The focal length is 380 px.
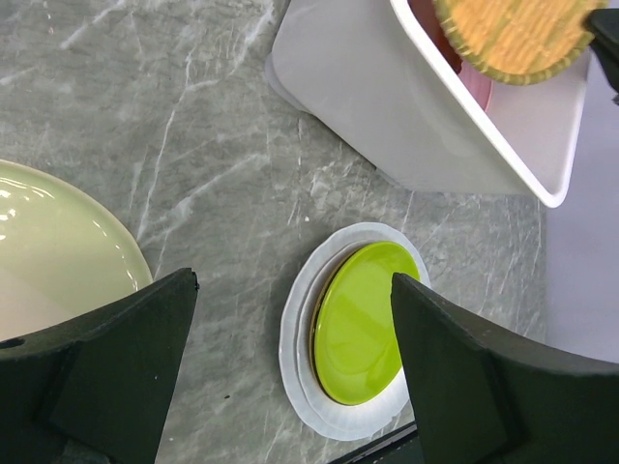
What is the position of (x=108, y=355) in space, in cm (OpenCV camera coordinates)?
(-4.5, 2.7, 8.5)

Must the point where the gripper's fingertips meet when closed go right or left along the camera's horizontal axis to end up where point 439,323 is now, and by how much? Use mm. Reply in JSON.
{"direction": "right", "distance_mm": 39}

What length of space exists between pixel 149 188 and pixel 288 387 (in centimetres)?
19.2

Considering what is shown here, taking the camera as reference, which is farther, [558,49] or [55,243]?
[558,49]

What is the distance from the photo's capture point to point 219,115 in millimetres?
314

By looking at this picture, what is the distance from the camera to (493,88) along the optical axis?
0.438 metres

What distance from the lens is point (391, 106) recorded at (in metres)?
0.278

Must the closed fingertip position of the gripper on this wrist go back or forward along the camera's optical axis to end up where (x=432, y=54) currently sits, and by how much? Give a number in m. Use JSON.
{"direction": "forward", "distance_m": 0.063}

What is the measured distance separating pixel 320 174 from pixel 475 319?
0.299 metres

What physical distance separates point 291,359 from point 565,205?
2.276ft

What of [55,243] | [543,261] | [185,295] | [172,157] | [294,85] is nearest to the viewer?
[185,295]

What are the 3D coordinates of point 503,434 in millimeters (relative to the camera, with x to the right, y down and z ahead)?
(34, 35, 65)

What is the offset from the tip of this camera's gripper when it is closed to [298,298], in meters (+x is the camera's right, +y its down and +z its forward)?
(-0.002, 0.035, 0.164)

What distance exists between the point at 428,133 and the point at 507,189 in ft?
0.307

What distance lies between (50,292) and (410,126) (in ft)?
0.915

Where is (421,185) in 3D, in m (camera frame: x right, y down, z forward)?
(0.117, -0.051, 0.393)

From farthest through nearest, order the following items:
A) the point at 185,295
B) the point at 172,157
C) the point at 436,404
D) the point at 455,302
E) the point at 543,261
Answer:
the point at 543,261 > the point at 455,302 > the point at 172,157 > the point at 185,295 > the point at 436,404

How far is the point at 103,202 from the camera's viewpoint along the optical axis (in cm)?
26.2

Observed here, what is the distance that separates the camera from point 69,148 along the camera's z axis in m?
0.249

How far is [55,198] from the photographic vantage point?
24.2cm

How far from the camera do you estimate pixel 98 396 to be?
0.081m

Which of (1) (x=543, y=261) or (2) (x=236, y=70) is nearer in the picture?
(2) (x=236, y=70)

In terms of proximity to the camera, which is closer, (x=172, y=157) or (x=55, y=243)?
(x=55, y=243)

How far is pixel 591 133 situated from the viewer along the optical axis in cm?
70.1

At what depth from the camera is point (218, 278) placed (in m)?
0.315

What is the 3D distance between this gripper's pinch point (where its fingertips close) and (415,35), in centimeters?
15.0
